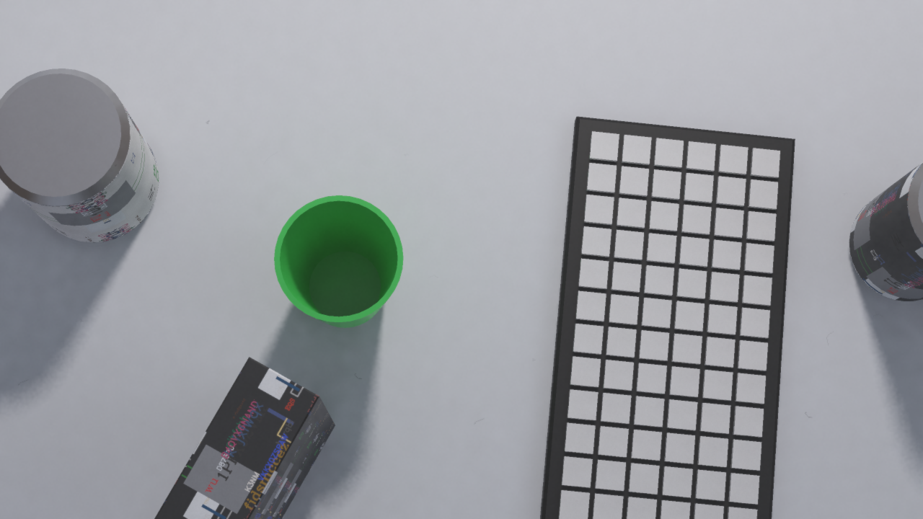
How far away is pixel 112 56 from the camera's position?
3.170ft

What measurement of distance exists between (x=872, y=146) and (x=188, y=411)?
43.3 centimetres

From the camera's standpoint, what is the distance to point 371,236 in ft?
2.95

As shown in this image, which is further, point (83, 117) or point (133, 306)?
point (133, 306)

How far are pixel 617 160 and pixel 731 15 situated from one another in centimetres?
12.0

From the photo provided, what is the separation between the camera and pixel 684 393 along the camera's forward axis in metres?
0.93

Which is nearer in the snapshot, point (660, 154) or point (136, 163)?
point (136, 163)

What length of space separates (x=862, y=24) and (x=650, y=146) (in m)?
0.16

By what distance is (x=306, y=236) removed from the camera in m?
0.89

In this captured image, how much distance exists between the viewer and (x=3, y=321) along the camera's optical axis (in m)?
0.94

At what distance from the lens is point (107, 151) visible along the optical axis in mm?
844

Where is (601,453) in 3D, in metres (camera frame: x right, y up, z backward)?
(0.079, -0.110, -0.918)

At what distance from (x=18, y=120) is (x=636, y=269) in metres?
0.35

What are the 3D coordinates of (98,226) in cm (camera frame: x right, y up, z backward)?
(-20.2, 1.8, -90.3)

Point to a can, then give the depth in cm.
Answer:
(76, 155), 84.3 cm

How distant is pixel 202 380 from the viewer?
93.4cm

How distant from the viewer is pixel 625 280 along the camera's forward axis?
36.85 inches

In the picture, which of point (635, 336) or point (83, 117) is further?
point (635, 336)
